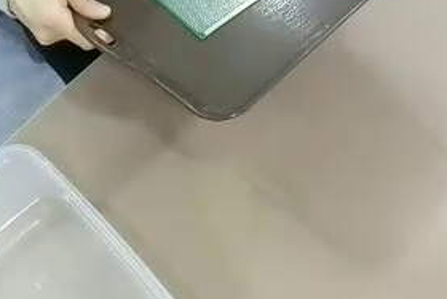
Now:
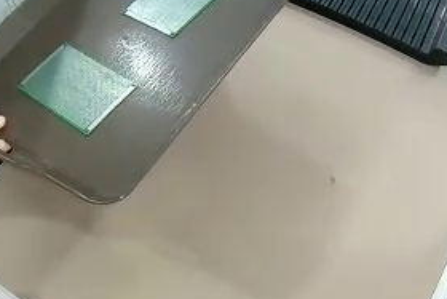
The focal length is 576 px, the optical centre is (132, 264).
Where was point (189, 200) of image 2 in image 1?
[295, 137]
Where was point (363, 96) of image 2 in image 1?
out of view
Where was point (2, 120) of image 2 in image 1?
[107, 10]
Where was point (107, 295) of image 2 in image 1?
[189, 220]
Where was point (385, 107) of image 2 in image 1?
out of view
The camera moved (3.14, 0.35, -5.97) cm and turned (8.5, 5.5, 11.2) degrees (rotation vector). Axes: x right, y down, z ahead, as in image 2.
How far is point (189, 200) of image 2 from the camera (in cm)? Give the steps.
Same point in image 1: (295, 137)
Lens distortion: too large to triangulate
Estimated depth ≈ 74.8 cm
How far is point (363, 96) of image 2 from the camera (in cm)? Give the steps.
Same point in image 1: out of view, so can't triangulate
Estimated depth ≈ 76.8 cm
